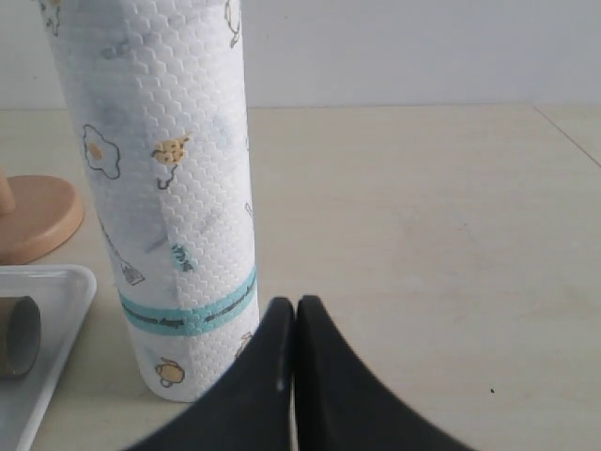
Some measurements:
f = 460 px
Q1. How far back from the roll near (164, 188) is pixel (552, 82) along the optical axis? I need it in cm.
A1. 44.5 centimeters

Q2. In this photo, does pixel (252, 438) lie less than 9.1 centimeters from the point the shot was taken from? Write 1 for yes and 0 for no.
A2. 1

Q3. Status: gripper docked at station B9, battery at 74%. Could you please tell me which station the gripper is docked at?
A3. The gripper is docked at station B9.

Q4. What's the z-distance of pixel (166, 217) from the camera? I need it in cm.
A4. 21.5 centimeters

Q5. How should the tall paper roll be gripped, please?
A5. Gently, to avoid crushing the paper.

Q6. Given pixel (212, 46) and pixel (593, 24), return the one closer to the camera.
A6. pixel (212, 46)

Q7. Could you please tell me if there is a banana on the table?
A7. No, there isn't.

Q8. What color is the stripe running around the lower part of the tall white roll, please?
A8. Teal

